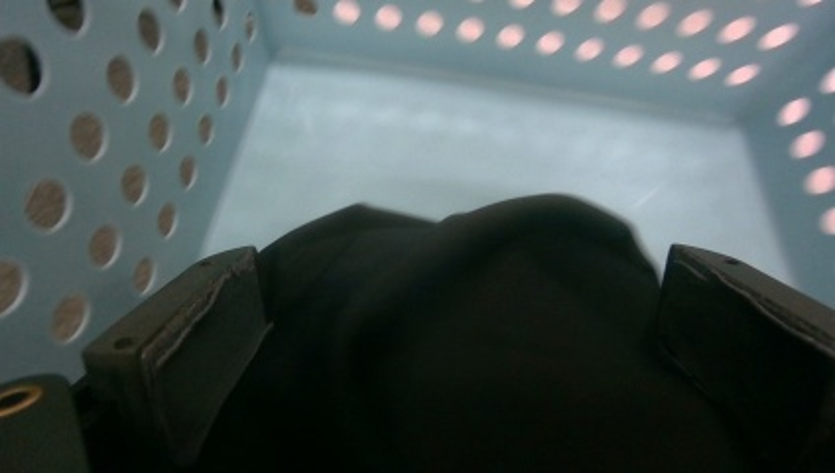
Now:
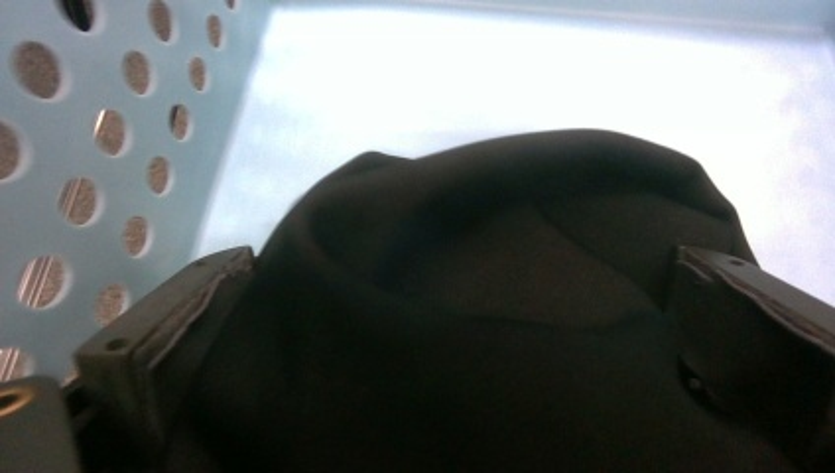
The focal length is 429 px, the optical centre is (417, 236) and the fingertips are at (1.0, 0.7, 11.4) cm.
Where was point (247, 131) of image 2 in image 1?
[243, 174]
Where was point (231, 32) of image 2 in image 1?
[234, 91]
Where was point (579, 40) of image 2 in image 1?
[541, 113]
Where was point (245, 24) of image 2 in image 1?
[246, 83]
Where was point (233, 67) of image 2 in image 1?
[235, 119]
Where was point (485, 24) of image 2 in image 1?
[460, 92]
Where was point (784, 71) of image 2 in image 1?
[706, 150]
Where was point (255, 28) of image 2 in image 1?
[255, 85]
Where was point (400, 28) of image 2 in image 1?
[385, 89]
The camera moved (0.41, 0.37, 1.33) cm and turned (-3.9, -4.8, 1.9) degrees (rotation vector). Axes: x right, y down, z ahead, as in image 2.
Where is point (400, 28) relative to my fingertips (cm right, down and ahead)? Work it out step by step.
Same point in image 1: (385, 89)
Lens distortion: small
Corrected for the turn = (385, 89) rotated by (3.9, 4.8, -1.9) degrees = (415, 57)
Shift in y = 57 - 28 = 29 px
Pixels from centre = 57 - 236 = -179 px
Depth = (focal length * move down - pixels from centre * move ahead) / shift = (429 * 0.37 - (-179) * 1.33) / 29 = (158.73 - (-238.07)) / 29 = 396.8 / 29 = 13.7 cm
Right of the camera = (x - centre x) * depth / focal length = (400 - 417) * 13.7 / 429 = -0.5 cm
Down from the camera = (y - centre y) * depth / focal length = (28 - 236) * 13.7 / 429 = -6.6 cm
Offset = (right, down, depth) - fingertips = (-0.5, -6.6, 13.7) - (1.0, 0.7, 11.4) = (-1.5, -7.3, 2.3) cm
Between the fingers? no
